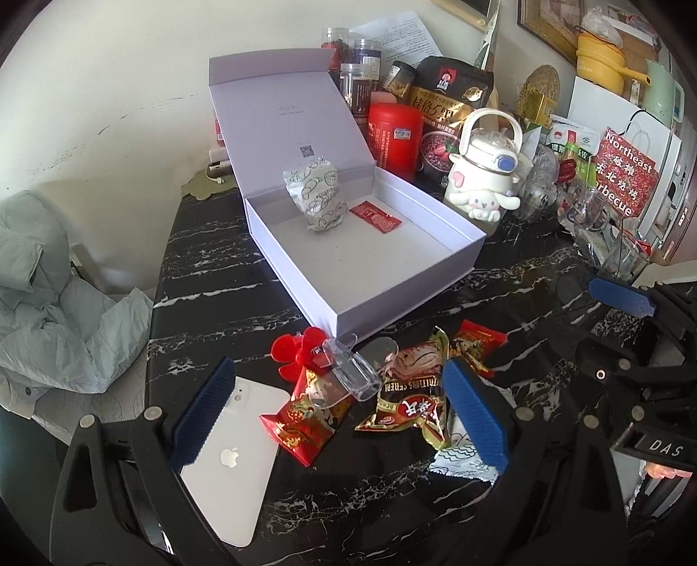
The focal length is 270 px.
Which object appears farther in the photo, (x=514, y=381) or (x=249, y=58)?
(x=249, y=58)

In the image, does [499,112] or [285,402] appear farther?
[499,112]

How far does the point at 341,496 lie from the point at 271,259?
25.9 centimetres

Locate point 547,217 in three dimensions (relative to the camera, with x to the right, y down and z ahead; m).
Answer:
(0.482, -0.143, 0.472)

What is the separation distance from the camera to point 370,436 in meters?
0.189

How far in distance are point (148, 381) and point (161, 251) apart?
572 mm

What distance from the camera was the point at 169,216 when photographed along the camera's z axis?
58.4 centimetres

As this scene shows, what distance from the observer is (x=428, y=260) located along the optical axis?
33.7 cm

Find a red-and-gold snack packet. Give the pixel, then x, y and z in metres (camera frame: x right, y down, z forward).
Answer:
[301, 424], at (-0.028, 0.104, 0.170)

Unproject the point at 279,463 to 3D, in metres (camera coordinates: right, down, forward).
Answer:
(-0.047, 0.144, 0.169)

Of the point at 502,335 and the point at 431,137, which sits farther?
the point at 431,137

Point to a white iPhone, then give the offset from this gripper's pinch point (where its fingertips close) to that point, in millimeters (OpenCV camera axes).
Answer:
(231,457), offset (-85, 105, 31)

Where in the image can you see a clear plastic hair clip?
(353, 374)

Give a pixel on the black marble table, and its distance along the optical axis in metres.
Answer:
[227, 269], 0.316 metres

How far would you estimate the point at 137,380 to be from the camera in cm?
44.8

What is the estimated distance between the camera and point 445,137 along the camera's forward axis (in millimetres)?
428

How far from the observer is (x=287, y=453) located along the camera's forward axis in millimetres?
176

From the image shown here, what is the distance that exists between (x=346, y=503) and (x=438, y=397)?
108mm

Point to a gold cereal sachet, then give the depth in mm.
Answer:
[409,405], 166 mm

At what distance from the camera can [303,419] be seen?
17.2 cm

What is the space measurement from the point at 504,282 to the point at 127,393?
75.6 centimetres

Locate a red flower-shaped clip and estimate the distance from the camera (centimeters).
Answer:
(301, 353), 21.2 centimeters

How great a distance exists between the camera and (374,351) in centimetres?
20.1
